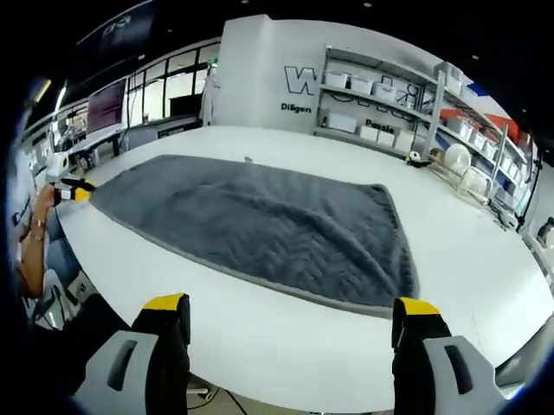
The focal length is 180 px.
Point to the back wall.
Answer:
[381,105]

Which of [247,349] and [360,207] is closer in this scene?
[247,349]

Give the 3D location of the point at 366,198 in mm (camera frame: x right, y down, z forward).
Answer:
(169, -37, 364)

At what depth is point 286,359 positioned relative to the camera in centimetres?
11.7

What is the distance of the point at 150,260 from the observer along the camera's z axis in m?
0.18

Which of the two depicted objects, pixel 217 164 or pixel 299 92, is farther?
pixel 299 92

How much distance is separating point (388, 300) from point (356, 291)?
0.04m

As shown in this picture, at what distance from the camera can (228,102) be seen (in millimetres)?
2327

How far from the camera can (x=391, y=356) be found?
115mm

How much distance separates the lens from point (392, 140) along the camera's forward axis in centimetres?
201.9

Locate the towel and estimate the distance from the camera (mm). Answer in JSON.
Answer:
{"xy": [260, 224], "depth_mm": 263}

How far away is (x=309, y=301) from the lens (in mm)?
170

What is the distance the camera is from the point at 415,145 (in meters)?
2.04

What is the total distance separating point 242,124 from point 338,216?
2.78m

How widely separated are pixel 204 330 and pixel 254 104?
2.91m

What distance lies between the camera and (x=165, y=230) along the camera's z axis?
0.727 feet

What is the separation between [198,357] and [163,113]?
4989mm

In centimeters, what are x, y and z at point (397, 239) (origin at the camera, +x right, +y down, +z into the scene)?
(18.1, 3.9, 25.9)

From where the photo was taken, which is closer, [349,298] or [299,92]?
[349,298]
